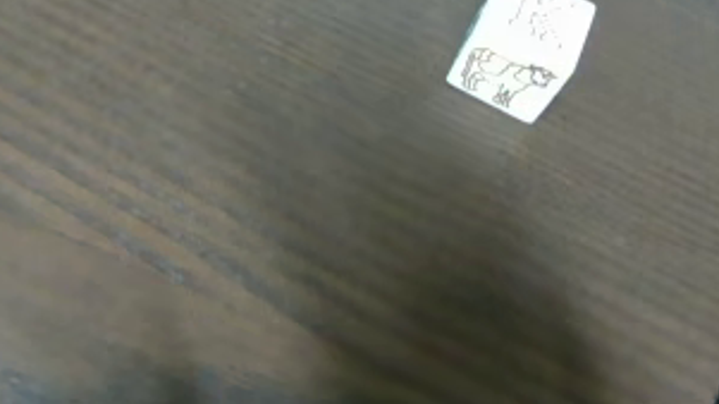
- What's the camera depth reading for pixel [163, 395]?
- Around 18.1 centimeters.
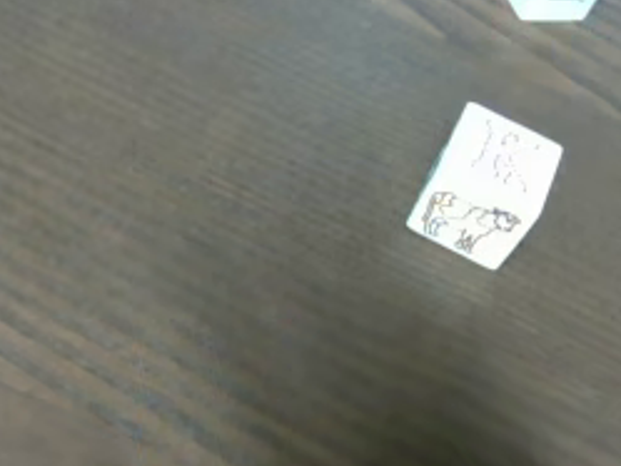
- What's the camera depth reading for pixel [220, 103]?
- Around 25.3 centimeters.
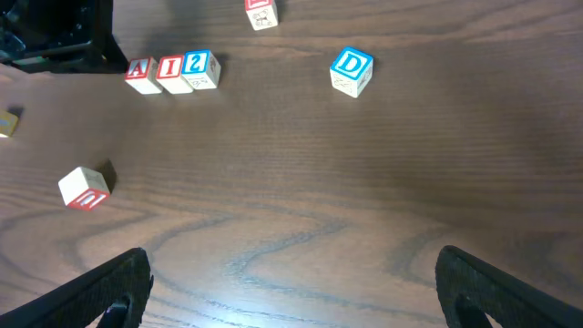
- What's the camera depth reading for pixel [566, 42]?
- Around 26.7 centimeters.
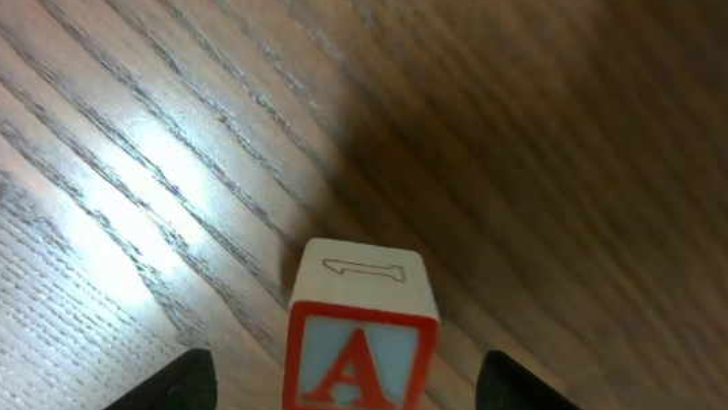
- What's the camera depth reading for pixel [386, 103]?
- Around 10.2 centimeters.
